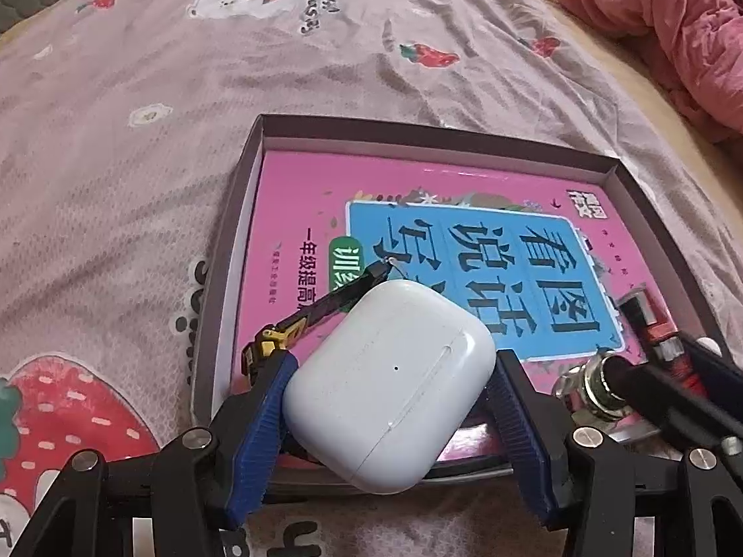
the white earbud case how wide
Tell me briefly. Probably around 4.2 centimeters.
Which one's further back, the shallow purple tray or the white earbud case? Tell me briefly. It's the shallow purple tray.
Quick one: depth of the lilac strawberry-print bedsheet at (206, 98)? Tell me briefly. Roughly 29.9 centimeters.
